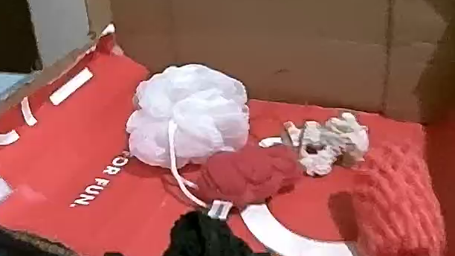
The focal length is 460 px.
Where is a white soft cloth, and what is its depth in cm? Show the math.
Position in the image: (198, 99)
Edges: (127, 122), (247, 106)
Size in the image = √((247 - 127)² + (122 - 106)²) = 121 px
Physical size ≈ 9.3 cm
Distance = focal length · physical size / size in the image = 460 · 9.3 / 121 = 35.4 cm
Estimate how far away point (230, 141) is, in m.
0.34
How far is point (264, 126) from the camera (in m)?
0.40
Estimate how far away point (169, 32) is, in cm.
44.8
